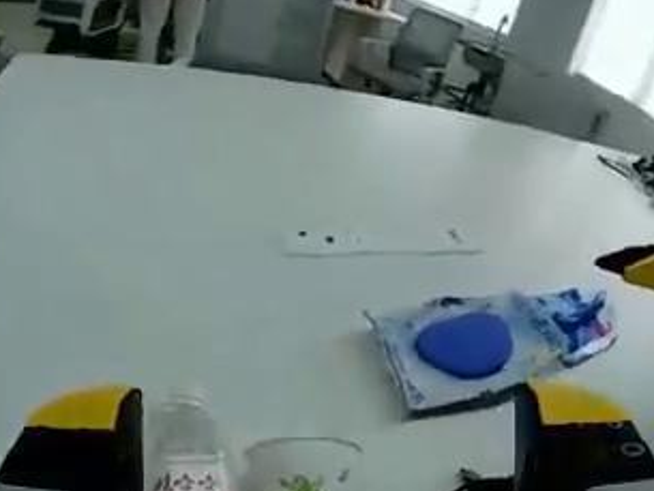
The spot at (575,322) lies at roughly 0.490 metres from the camera.
The camera's distance to the spot at (468,185) comes out to 0.793 metres.
The spot at (153,39) and the spot at (414,65) differ in depth, and the closer of them is the spot at (153,39).
Depth-wise, of the spot at (26,489) and the spot at (545,286), the nearer is the spot at (26,489).
